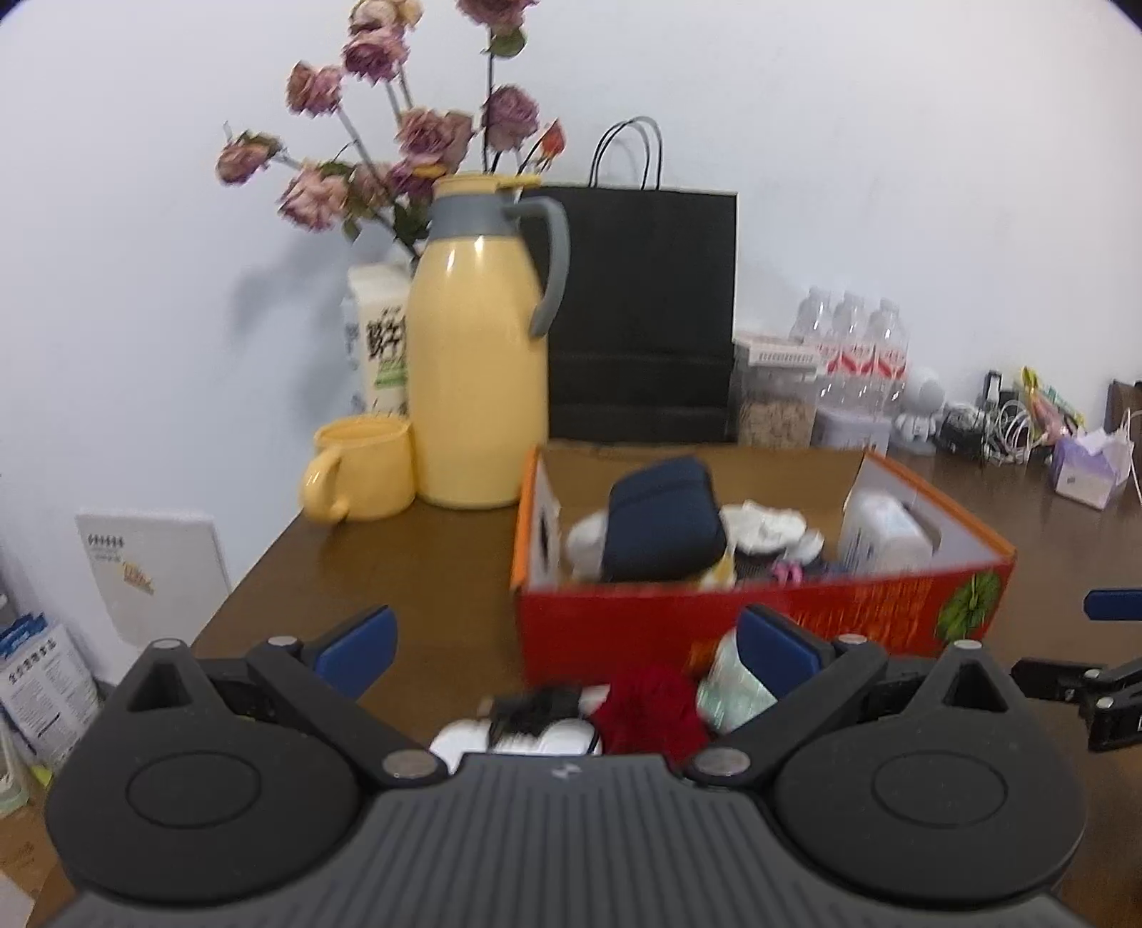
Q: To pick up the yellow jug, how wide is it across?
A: roughly 13.1 cm
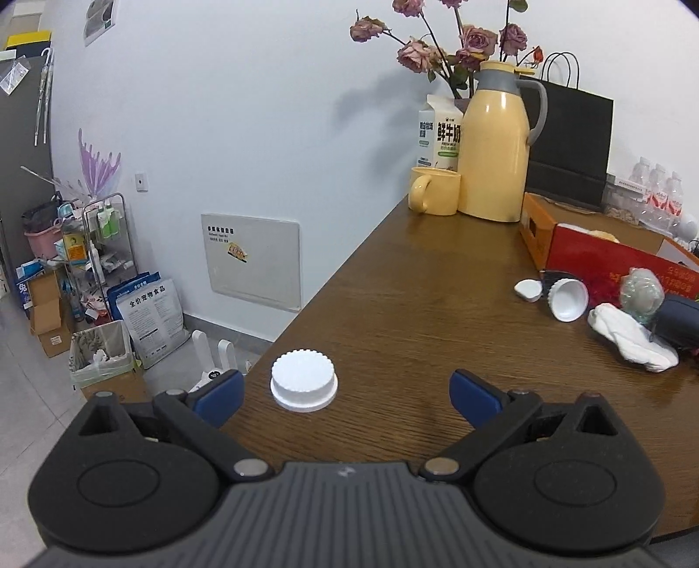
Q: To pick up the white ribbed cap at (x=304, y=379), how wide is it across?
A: roughly 3.9 cm
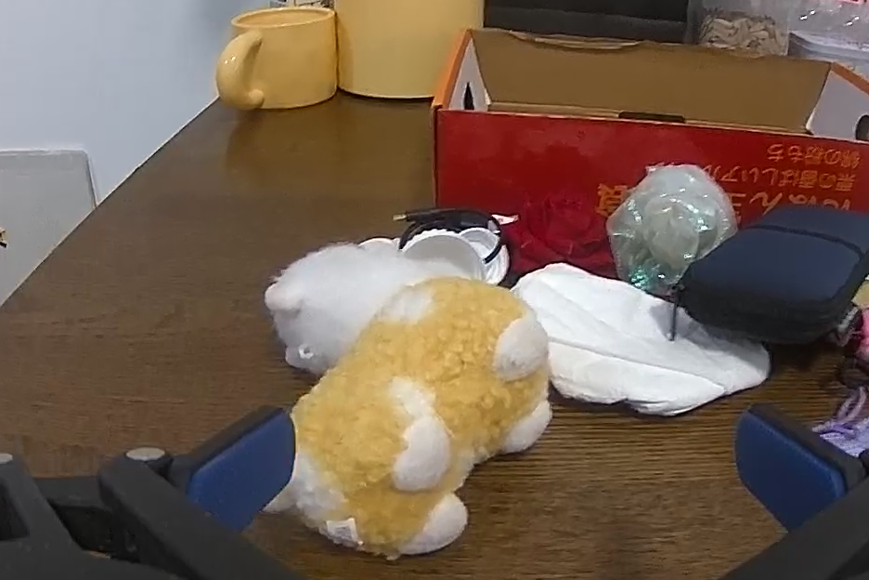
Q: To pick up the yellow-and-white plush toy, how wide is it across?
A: roughly 5.2 cm
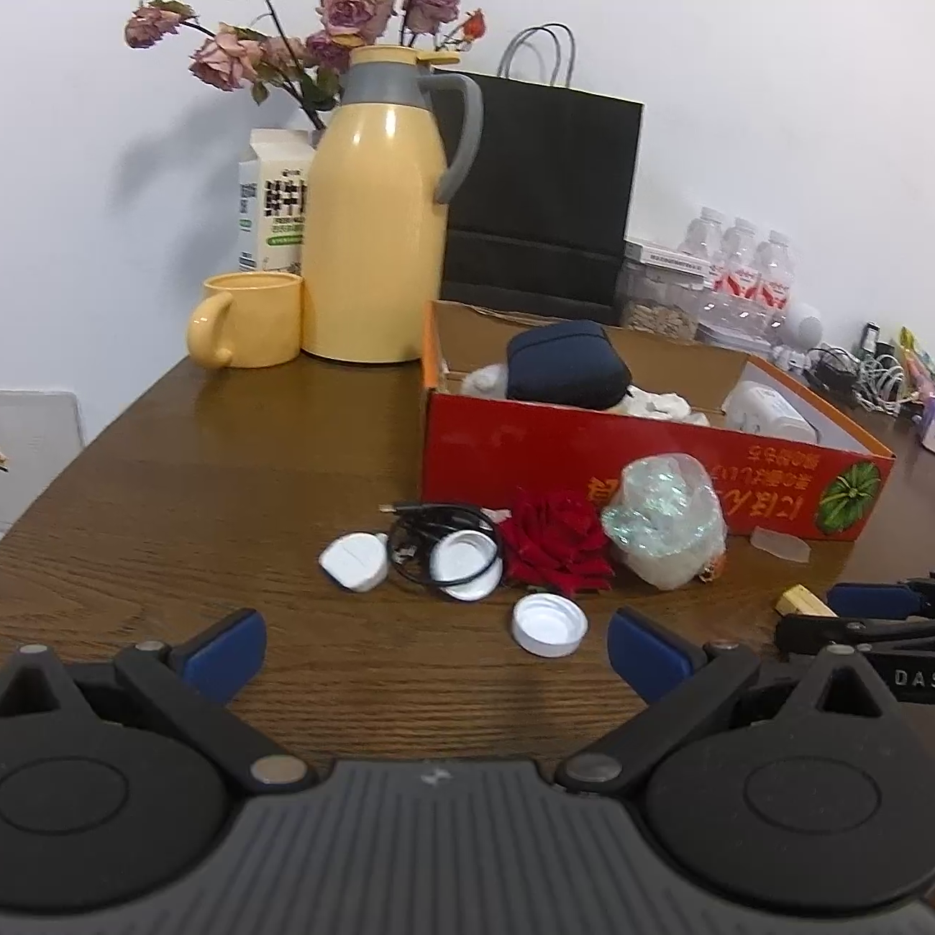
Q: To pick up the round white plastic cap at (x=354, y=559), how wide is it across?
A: roughly 3.1 cm
